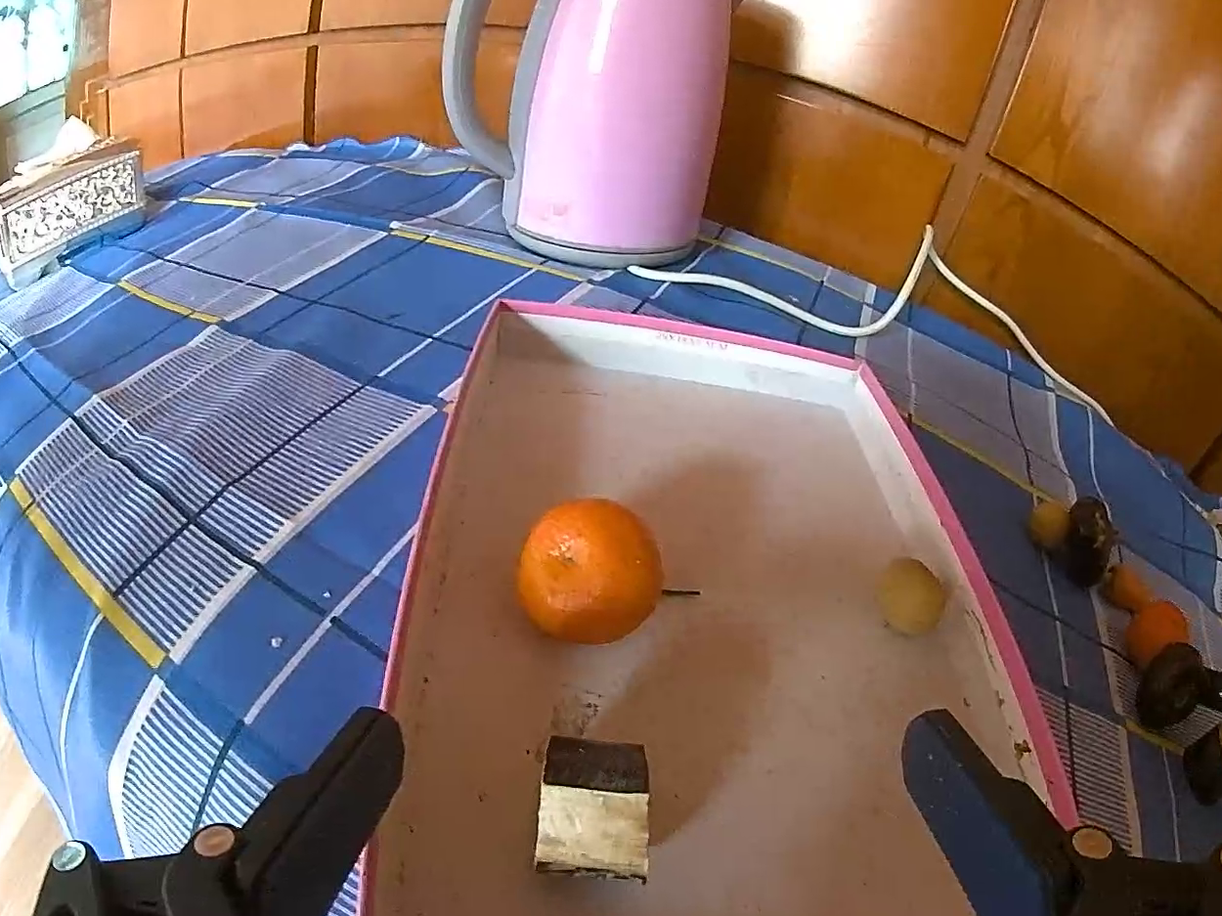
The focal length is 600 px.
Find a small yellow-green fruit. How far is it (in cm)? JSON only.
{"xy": [913, 596], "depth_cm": 19.6}
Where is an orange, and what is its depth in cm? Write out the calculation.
Location: (588, 579)
Opposite edges: (517, 571), (662, 571)
Size in the image = 662 - 517 = 145 px
Actual size: about 4.0 cm
Depth = focal length * actual size / size in the image = 600 * 4.0 / 145 = 16.6 cm
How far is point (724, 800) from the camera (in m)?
0.15
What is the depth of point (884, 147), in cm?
41.1
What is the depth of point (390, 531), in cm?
19.3
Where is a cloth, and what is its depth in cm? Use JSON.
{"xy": [180, 442], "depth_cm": 19.9}
